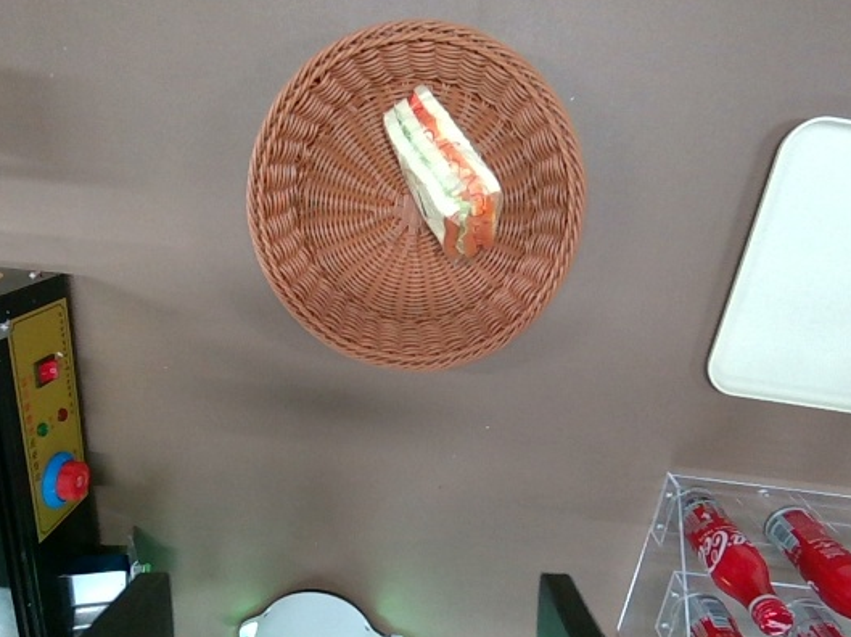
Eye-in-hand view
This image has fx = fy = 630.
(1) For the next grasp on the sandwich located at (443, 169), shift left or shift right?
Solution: Right.
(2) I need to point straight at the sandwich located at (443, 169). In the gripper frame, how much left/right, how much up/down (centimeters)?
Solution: 4 cm right / 16 cm up.
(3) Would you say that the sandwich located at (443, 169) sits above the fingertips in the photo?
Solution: Yes.
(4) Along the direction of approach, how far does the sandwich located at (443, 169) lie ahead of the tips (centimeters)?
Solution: 35 cm.
